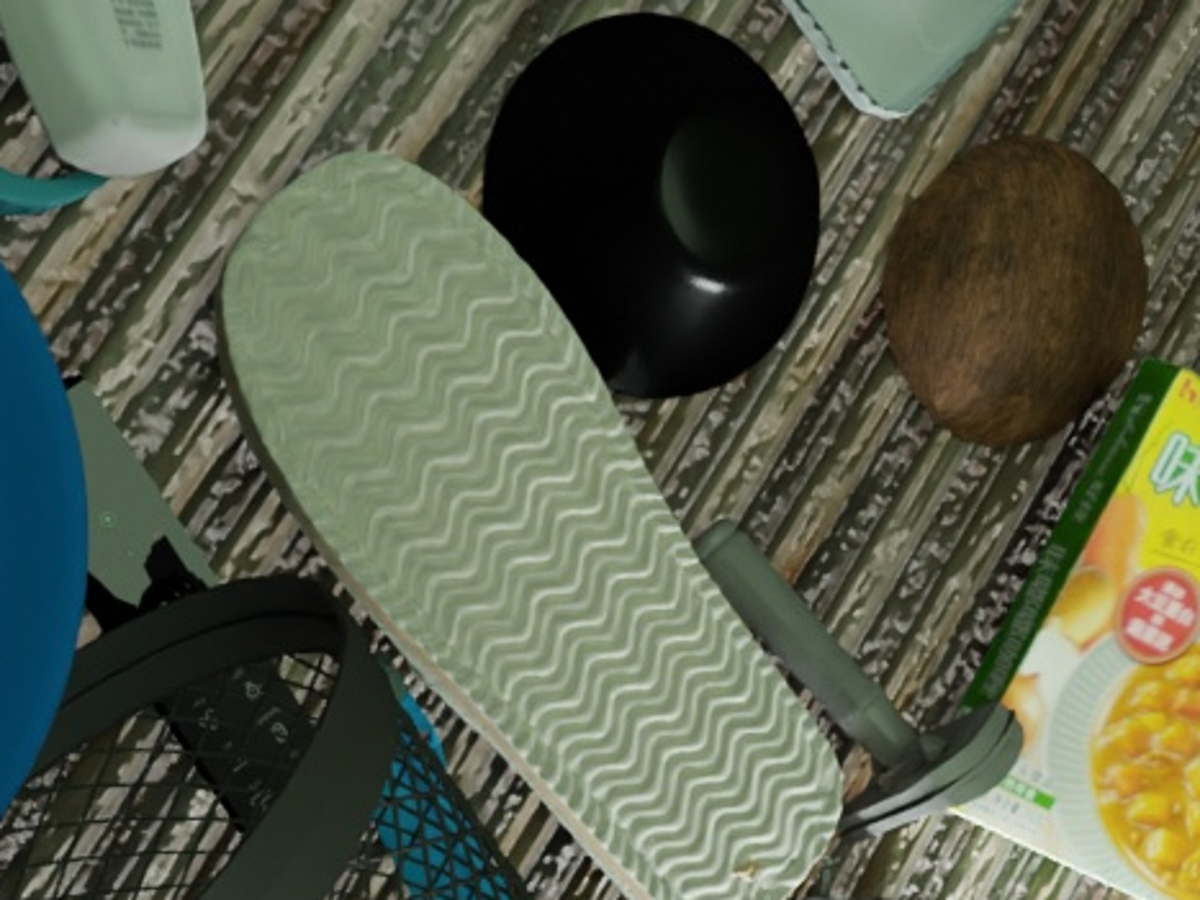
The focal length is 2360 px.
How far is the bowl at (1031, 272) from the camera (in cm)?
81.1
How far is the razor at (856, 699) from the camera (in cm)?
75.7
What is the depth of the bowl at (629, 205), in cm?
73.6
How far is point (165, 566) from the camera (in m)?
0.677
